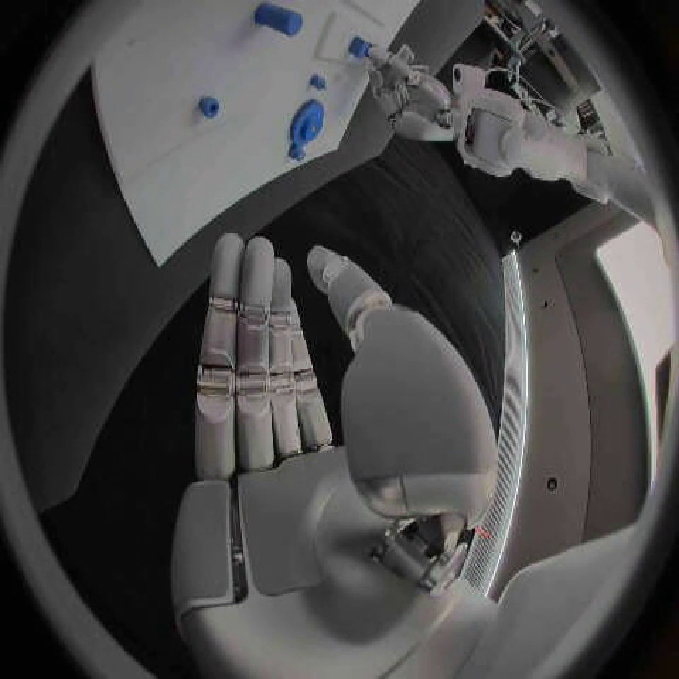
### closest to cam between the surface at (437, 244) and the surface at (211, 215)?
The surface at (211, 215) is closest.

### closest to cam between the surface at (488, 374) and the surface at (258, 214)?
The surface at (258, 214) is closest.

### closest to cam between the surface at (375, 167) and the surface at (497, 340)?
The surface at (375, 167) is closest.

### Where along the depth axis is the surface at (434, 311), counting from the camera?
Around 1031 mm.

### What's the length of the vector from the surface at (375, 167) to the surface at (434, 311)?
Best guess: 891 mm.

